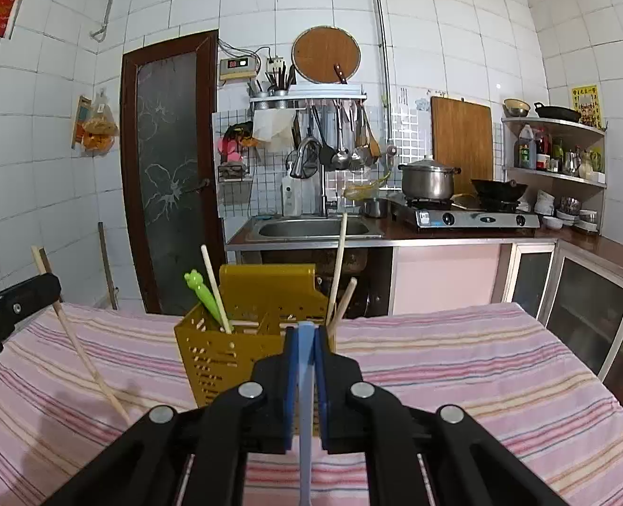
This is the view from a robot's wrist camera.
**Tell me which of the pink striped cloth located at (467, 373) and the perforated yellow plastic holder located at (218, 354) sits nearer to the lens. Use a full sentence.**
Comparing the pink striped cloth located at (467, 373) and the perforated yellow plastic holder located at (218, 354), the smaller distance from the camera belongs to the perforated yellow plastic holder.

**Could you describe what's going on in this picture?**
A black gripper is holding a light blue stick-like object in front of a yellow perforated holder with a few utensils in it. The holder sits on a striped cloth. Behind it are a sink, a gas stove with a pot, hanging utensils and corner shelves against white tiled walls.

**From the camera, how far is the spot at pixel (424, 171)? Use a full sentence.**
Relative to the camera, the spot at pixel (424, 171) sits at a depth of 114.6 centimetres.

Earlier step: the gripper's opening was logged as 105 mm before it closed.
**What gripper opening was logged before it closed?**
105 mm

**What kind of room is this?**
It is a kitchen with white tiled walls.

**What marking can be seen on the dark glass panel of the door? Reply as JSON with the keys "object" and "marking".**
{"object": "door glass panel", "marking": "pale flower design"}

